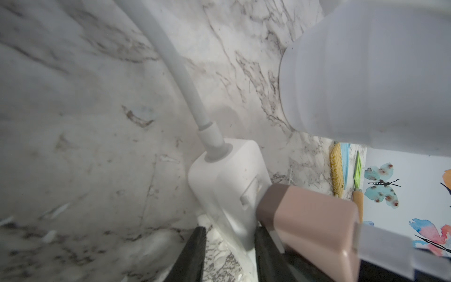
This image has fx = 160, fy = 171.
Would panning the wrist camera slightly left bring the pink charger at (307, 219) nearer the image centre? no
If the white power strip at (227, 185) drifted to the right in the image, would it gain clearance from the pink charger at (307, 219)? no
